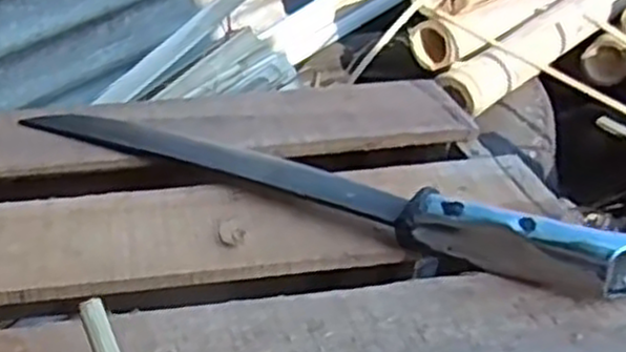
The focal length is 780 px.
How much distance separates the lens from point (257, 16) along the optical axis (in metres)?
1.301

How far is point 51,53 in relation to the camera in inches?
40.49

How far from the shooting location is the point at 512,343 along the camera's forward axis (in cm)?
38.9

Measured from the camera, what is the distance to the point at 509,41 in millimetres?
990

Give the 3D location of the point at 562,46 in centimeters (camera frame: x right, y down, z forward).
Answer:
(27.1, -13.9, 96.1)

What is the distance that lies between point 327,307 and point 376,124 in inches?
8.13

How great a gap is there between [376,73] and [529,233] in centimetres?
60.8

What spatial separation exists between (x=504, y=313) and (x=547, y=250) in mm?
38

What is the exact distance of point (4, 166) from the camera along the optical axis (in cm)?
49.3

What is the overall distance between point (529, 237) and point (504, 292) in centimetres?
3.2

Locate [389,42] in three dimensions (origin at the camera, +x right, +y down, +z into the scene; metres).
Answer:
(0.085, -0.156, 0.989)

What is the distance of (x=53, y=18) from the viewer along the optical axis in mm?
1020

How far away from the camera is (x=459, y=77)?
869mm

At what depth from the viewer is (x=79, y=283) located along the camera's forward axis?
1.339 ft

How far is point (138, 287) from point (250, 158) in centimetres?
12.1

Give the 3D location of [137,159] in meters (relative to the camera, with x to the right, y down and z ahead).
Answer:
(-0.117, -0.012, 0.513)

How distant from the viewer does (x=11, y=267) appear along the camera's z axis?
0.414 meters
